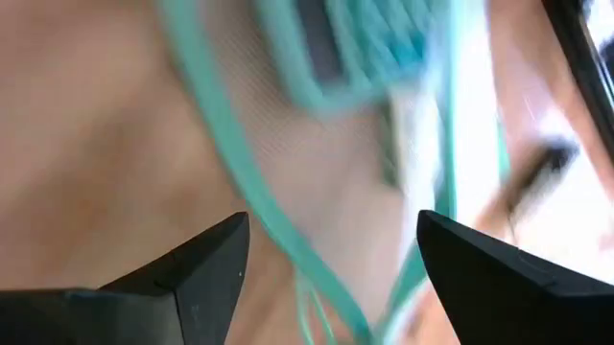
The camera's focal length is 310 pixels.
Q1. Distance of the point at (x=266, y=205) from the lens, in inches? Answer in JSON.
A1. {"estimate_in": 6.9}

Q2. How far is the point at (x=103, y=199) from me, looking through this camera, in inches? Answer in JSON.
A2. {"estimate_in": 5.4}

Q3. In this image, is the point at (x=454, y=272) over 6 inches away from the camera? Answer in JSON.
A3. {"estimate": false}

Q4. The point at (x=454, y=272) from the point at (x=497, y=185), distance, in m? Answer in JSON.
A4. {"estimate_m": 0.249}

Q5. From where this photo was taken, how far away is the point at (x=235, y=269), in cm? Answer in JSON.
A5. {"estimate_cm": 9.0}

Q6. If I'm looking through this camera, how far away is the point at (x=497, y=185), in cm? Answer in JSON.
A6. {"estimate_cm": 28.9}

